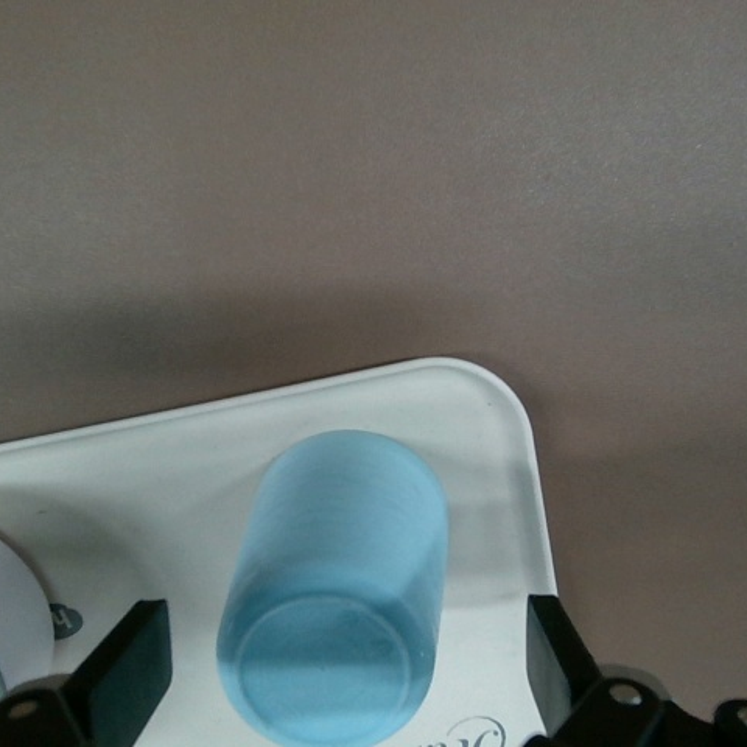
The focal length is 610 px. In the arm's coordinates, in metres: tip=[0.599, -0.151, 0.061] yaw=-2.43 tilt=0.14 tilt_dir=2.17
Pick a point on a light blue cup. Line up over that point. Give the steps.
Light blue cup: at (330, 621)
Going straight down, the gripper lands at: (351, 608)
Gap right in the image ≈ -0.003 m
Gap up in the image ≈ 0.012 m (as if seen from straight overhead; perspective puts the point's pixel below the landing spot)
Image right, in the arm's axes = (cos(yaw), sin(yaw)) = (cos(-2.43), sin(-2.43)) = (-0.757, -0.653)
Image up, in the arm's axes = (-sin(yaw), cos(yaw)) = (0.653, -0.757)
Move = gap right × image right + gap up × image up = -0.003 × (-0.757, -0.653) + 0.012 × (0.653, -0.757) = (0.010, -0.007) m
Target = tip + move = (0.599, -0.151) + (0.010, -0.007) = (0.609, -0.158) m
Distance to move = √(0.010² + (-0.007)²) = 0.012 m
Lined up already (within 0.02 m)? 0.012 < 0.02, so yes
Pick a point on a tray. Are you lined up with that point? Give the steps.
Tray: at (123, 512)
Going straight down, the gripper lands at: (351, 608)
Gap right in the image ≈ -0.093 m
Gap up in the image ≈ -0.002 m
Image right, in the arm's axes = (cos(yaw), sin(yaw)) = (cos(-2.43), sin(-2.43)) = (-0.757, -0.653)
Image up, in the arm's axes = (-sin(yaw), cos(yaw)) = (0.653, -0.757)
Move = gap right × image right + gap up × image up = -0.093 × (-0.757, -0.653) + (-0.002) × (0.653, -0.757) = (0.069, 0.062) m
Target = tip + move = (0.599, -0.151) + (0.069, 0.062) = (0.668, -0.089) m
Distance to move = √(0.069² + 0.062²) = 0.093 m
Lined up (within 0.02 m)? 0.093 ≥ 0.02, so no
